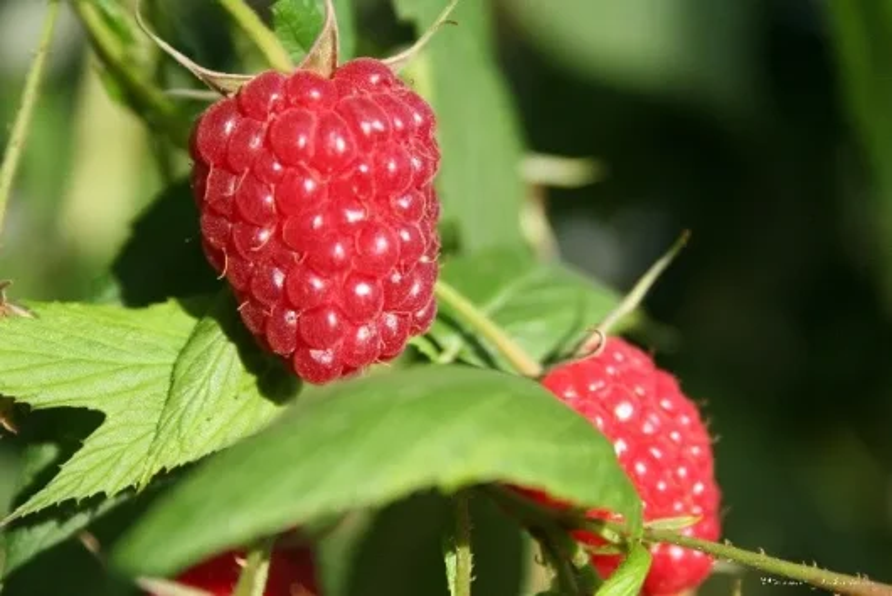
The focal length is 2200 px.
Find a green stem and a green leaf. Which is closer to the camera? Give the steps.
Green stem: pixel (488, 330), depth: about 19.1 cm
Green leaf: pixel (381, 462), depth: about 13.8 cm
Depths: 13.8 < 19.1
Answer: green leaf
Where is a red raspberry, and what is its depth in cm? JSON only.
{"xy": [323, 214], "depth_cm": 16.7}
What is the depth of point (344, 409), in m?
0.143
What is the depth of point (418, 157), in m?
0.170
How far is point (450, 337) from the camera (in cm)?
19.3
